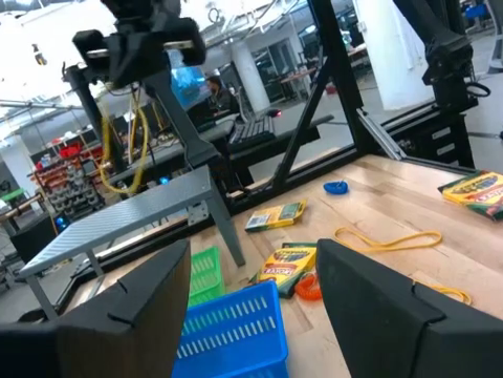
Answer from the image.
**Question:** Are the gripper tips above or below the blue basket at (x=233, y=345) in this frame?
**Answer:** above

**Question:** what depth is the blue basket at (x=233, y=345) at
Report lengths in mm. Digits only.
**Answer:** 367

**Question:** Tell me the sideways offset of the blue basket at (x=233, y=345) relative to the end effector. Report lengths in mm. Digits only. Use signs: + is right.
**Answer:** -2

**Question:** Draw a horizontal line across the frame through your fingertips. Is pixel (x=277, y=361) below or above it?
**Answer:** below

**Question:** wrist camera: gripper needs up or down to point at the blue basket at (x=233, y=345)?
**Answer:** down

